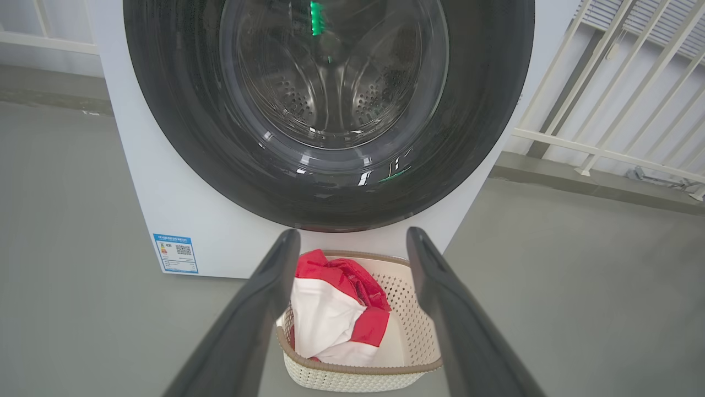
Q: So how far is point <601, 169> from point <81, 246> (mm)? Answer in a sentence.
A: Point <601, 169> and point <81, 246> sit about 2290 millimetres from each other.
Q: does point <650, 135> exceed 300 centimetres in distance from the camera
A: No.
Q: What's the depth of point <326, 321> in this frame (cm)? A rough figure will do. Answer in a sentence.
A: From the viewpoint of this photo, point <326, 321> is 46 centimetres away.
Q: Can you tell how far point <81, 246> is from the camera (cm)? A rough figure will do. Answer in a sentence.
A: The depth of point <81, 246> is 52 centimetres.
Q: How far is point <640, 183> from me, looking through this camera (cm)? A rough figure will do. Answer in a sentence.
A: In camera coordinates, point <640, 183> has a depth of 153 centimetres.
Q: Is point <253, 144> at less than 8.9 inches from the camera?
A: No.
